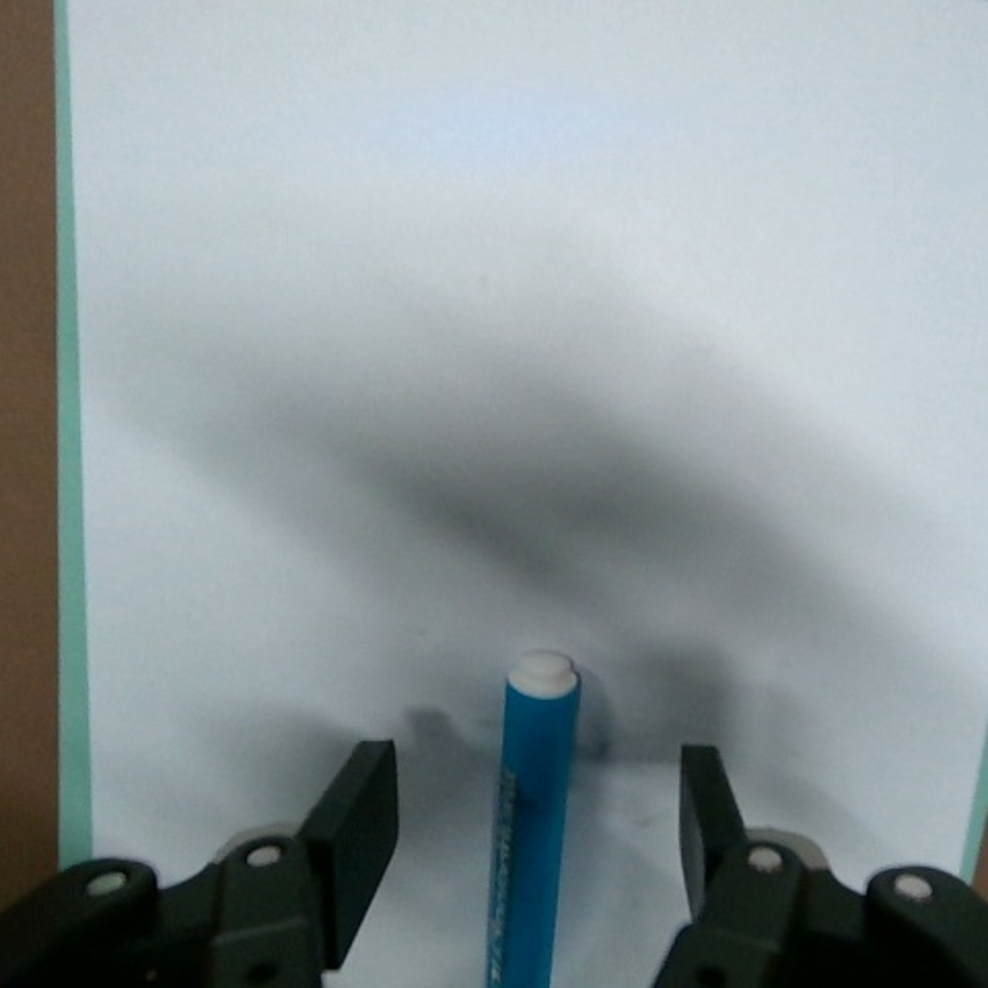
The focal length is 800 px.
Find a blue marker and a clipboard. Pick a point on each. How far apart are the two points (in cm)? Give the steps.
Blue marker: at (530, 824), depth ≈ 17.6 cm
Clipboard: at (550, 307), depth ≈ 16.9 cm
Gap across the image ≈ 11.3 cm
Depth gap = 17.6 - 16.9 = 0.7 cm
Distance = sqrt(gap across the image^2 + depth gap^2) = sqrt(11.3^2 + 0.7^2) = 11.3 cm
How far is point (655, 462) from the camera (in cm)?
17.4
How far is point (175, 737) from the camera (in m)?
0.186
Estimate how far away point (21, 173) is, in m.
0.165
